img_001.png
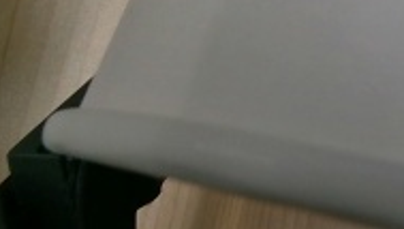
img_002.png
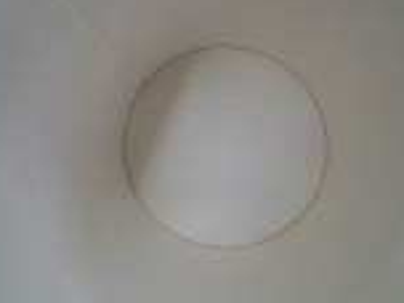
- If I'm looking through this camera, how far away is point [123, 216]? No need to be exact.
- 133 millimeters.
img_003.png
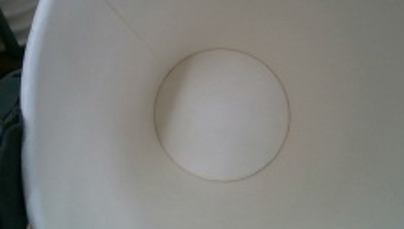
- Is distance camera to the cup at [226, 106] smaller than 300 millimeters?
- Yes.
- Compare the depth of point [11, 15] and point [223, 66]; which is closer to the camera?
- Point [223, 66].
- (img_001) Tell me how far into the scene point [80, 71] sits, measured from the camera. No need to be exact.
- 167 millimeters.
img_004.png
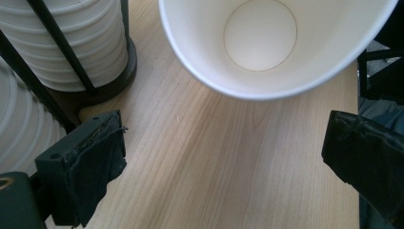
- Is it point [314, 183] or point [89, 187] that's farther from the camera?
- Point [314, 183].
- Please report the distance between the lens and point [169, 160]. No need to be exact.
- 190 millimeters.
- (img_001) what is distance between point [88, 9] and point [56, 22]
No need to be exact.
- 11 millimeters.
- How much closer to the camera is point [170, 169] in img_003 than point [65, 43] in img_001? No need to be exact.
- 24 millimeters.
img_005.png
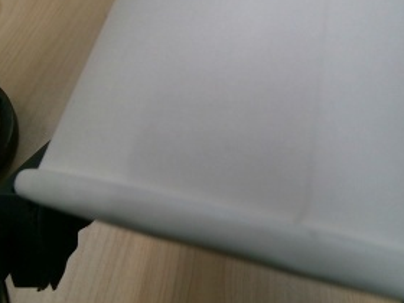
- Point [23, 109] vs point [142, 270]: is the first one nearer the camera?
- No.
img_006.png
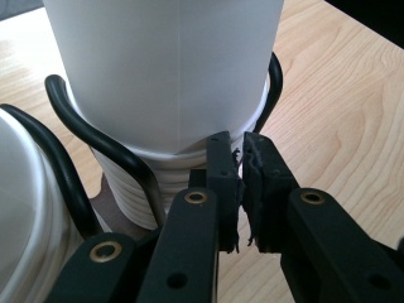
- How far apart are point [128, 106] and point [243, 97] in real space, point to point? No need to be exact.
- 38 millimeters.
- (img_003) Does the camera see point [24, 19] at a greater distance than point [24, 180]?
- Yes.
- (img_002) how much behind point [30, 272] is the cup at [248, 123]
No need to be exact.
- 55 millimeters.
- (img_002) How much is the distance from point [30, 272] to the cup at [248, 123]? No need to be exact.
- 71 millimeters.
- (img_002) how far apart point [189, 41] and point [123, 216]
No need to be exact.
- 44 millimeters.
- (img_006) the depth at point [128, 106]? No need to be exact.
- 91 millimeters.
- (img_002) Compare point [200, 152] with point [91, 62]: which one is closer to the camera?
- Point [91, 62].
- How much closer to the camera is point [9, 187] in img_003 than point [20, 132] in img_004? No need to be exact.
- 39 millimeters.
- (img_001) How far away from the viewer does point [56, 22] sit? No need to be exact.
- 170 millimeters.
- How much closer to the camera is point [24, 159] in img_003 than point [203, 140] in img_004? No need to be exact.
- 132 millimeters.
